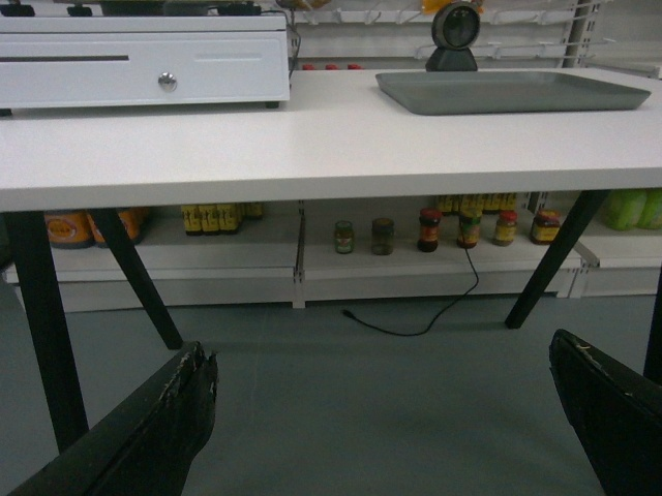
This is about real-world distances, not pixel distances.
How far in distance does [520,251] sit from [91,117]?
4.158ft

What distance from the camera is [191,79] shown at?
516mm

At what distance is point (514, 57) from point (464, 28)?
0.712 m

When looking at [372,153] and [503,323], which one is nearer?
[372,153]

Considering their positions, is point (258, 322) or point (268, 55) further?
point (258, 322)

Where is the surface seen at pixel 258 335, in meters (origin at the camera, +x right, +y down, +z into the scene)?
(-0.241, 0.251, 1.277)

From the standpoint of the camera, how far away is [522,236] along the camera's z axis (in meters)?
1.469

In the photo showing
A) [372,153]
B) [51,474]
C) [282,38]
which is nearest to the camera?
[51,474]

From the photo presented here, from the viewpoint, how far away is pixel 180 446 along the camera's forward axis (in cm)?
8.5

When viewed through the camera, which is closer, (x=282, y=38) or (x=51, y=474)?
(x=51, y=474)

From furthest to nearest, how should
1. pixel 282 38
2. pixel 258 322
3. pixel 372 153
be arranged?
pixel 258 322 > pixel 282 38 > pixel 372 153

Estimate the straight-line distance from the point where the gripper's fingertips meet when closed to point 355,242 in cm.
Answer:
135.0

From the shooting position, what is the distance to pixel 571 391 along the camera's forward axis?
0.092 meters

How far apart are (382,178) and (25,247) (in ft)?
1.506

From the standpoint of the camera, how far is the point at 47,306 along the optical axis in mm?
579

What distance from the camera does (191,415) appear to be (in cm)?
9.0

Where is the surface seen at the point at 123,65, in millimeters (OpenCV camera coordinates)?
(-253, -224, 493)

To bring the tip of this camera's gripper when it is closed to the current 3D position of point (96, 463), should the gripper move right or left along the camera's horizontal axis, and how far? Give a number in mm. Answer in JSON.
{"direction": "left", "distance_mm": 46}

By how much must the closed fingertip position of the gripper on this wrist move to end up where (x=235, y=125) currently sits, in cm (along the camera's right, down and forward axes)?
(-12.7, -17.3, 38.5)

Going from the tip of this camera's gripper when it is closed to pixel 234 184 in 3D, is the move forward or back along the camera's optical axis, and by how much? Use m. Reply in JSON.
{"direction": "forward", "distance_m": 0.258}

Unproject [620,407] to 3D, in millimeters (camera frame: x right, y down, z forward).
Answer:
(54, 29, 78)

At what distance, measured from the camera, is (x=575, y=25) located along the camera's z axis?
138.1 centimetres

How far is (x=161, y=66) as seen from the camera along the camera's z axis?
50.1 centimetres

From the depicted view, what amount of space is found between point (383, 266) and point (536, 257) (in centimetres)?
50.6

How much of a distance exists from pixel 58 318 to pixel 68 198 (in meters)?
0.334

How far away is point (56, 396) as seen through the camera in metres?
0.638

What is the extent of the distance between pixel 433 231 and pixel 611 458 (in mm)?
1298
